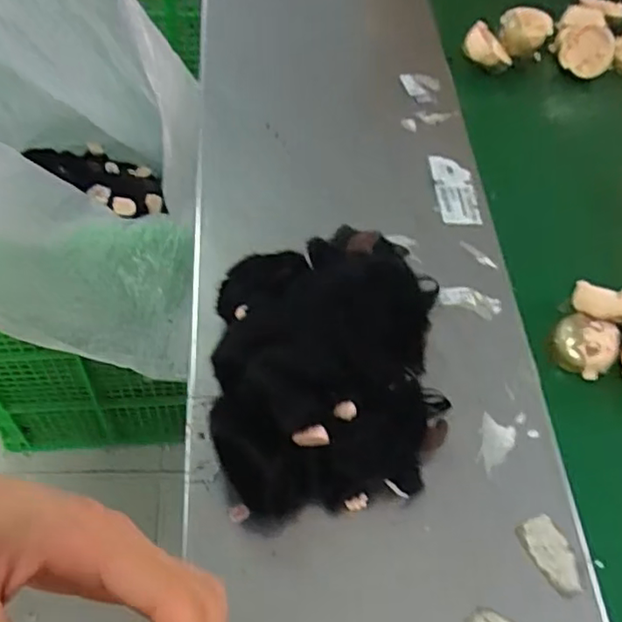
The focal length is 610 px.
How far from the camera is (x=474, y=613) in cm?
32.2

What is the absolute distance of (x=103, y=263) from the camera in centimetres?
68.3

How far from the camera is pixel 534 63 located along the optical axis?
2.330 ft

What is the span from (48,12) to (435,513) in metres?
0.509

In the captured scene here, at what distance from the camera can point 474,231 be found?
51.7cm

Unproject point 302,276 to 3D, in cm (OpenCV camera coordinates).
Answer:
(-0.8, -1.6, 39.6)

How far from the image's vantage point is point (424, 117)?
0.603 meters

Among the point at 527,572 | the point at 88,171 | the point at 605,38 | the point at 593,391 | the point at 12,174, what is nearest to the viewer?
the point at 527,572

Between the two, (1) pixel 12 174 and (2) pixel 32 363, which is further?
(2) pixel 32 363

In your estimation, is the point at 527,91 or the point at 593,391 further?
the point at 527,91

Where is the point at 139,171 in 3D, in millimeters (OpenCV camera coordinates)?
(-254, -188, 918)

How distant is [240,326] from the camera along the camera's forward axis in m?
0.365

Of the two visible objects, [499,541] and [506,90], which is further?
[506,90]

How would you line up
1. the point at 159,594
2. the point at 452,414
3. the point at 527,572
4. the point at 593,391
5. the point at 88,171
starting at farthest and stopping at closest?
the point at 88,171
the point at 593,391
the point at 452,414
the point at 527,572
the point at 159,594

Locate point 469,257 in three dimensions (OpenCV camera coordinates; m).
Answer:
(0.118, -0.033, 0.494)

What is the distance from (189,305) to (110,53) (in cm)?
25.2

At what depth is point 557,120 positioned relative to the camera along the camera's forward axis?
71.6 centimetres

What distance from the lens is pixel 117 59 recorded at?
2.016ft

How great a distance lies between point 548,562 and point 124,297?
0.512m

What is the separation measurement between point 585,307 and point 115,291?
0.470 meters

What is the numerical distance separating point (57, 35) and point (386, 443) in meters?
0.460

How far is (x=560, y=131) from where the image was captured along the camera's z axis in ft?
2.334

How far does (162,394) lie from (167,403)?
0.038m
